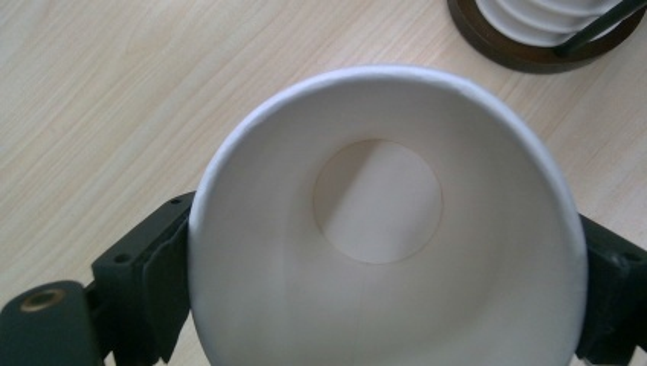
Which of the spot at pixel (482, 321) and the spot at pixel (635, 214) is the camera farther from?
The spot at pixel (635, 214)
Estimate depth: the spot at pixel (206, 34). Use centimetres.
About 20.2 cm
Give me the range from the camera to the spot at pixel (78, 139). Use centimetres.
About 19.8 cm
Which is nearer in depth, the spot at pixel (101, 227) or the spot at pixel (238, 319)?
The spot at pixel (238, 319)
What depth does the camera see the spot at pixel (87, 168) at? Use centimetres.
About 19.5 cm
